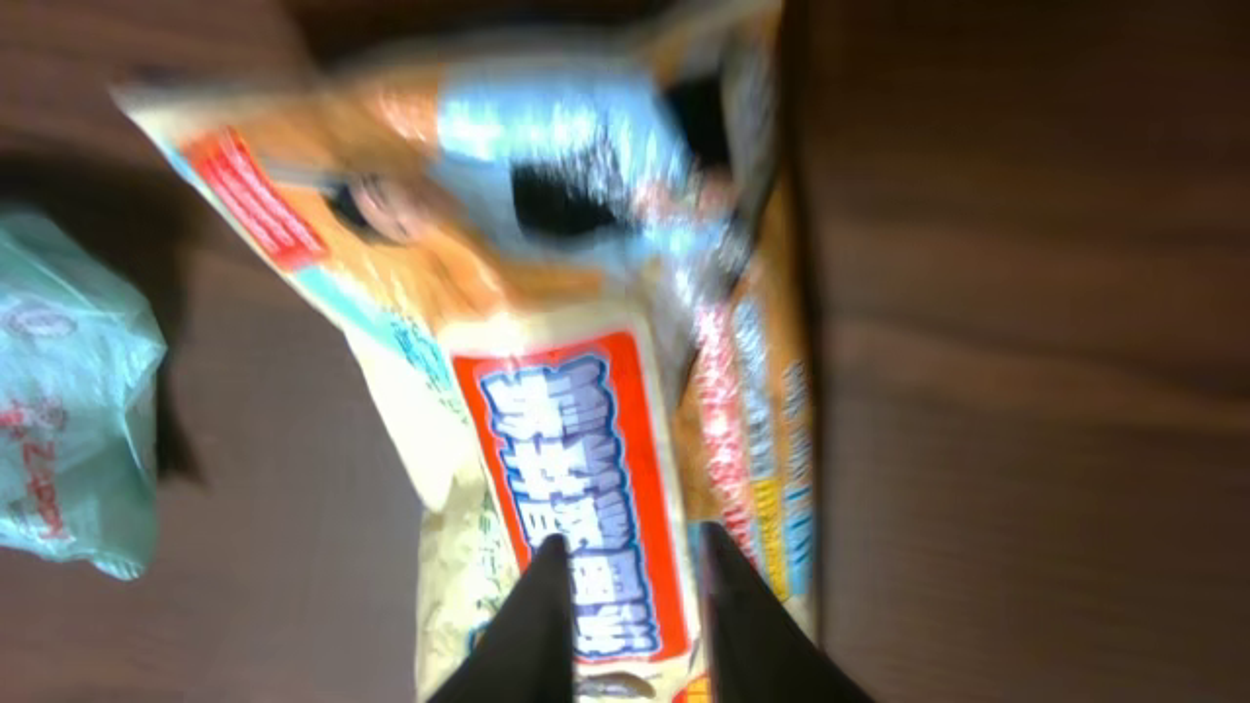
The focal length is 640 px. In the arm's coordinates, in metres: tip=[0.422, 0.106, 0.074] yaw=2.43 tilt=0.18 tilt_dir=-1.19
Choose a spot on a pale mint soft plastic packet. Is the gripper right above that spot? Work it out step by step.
Pale mint soft plastic packet: pixel (81, 334)
Spot straight below the gripper: (655, 435)
Error right in the image ~ -0.160 m
Error up in the image ~ 0.010 m
Image right, in the arm's axes = (cos(yaw), sin(yaw)) = (cos(2.43), sin(2.43)) = (-0.757, 0.653)
Image up, in the arm's axes = (-sin(yaw), cos(yaw)) = (-0.653, -0.757)
Move = error right * image right + error up * image up = -0.160 * (-0.757, 0.653) + 0.010 * (-0.653, -0.757) = (0.115, -0.112) m
New position = tip + move = (0.422, 0.106) + (0.115, -0.112) = (0.537, -0.006) m
Length of the move = sqrt(0.115**2 + (-0.112)**2) = 0.161 m
Lined up (within 0.02 m)? 0.161 >= 0.02, so no
